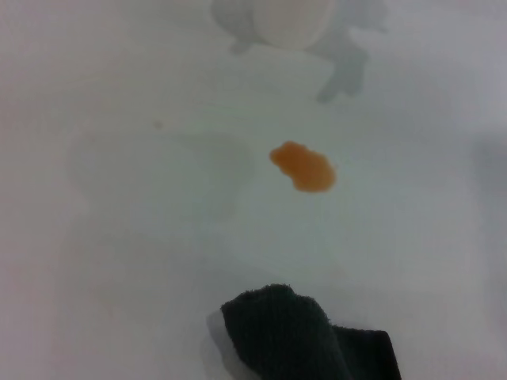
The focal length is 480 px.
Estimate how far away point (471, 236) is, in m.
0.288
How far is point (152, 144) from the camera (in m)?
0.284
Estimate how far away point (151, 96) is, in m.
0.306
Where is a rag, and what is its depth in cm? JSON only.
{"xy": [305, 337], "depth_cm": 20.2}
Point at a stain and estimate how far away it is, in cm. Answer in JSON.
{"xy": [303, 166], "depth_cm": 29.5}
